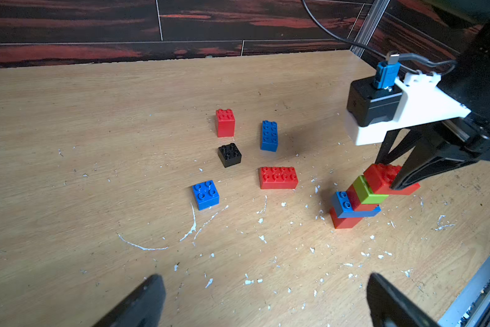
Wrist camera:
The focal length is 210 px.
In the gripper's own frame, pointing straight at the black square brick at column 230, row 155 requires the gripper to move down.
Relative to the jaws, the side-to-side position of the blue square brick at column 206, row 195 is 7.8 centimetres to the left.
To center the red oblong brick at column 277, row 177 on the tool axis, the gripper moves 3.1 centimetres to the right and 8.8 centimetres down.
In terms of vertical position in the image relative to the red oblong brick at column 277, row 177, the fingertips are further down.
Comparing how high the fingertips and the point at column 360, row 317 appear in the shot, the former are higher.
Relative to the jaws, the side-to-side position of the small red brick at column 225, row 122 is 6.3 centimetres to the left.
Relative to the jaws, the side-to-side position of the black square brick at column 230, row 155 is 5.0 centimetres to the left.
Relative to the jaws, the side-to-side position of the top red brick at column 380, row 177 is 14.8 centimetres to the right.
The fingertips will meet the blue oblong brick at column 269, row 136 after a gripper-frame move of 1.9 centimetres to the right, 5.1 centimetres down and 32.7 centimetres forward.
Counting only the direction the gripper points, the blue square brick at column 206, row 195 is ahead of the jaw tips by 19.2 centimetres.
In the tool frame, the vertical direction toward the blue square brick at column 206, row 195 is down.
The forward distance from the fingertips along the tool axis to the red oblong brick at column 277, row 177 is 24.0 centimetres.
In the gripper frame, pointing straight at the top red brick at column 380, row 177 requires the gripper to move down.
